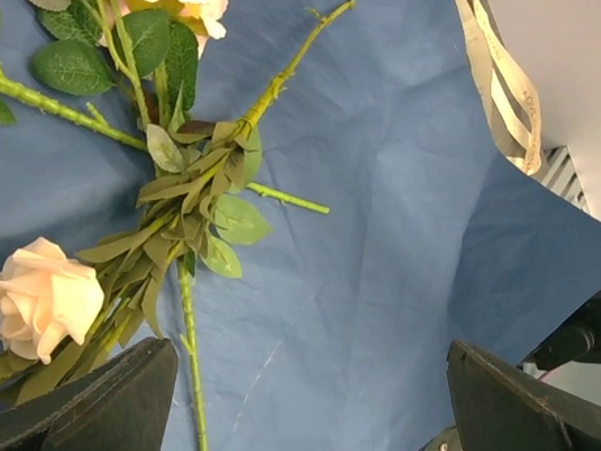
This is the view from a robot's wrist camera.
### If the cream rose located at 48,297 drifted to the left in the image and the green stem located at 184,275 didn't move, would the two get closer horizontally?
No

### To avoid crossing, the arm entering from the image's right edge should take which object, the cream rose located at 48,297 or the green stem located at 184,275?
The green stem

### Starting at the camera, which would the arm touch after the shorter straight move, the green stem located at 184,275 or the cream rose located at 48,297?
The cream rose

